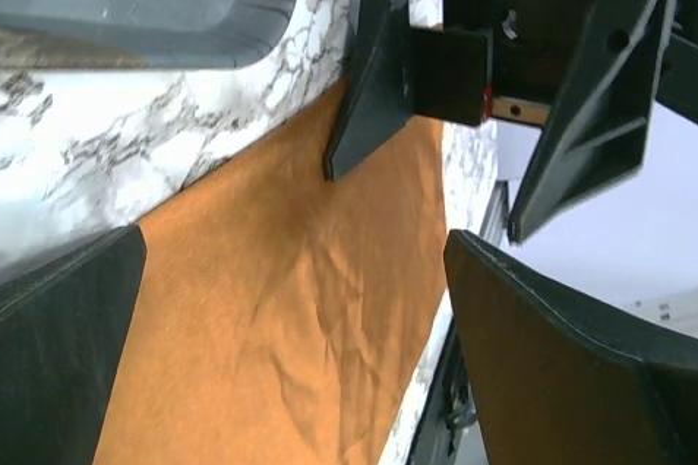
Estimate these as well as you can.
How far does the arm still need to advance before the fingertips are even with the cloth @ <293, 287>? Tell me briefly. In the gripper's forward direction, the gap from the tips to the cloth @ <293, 287> measures 37mm.
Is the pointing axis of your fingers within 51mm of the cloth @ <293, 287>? no
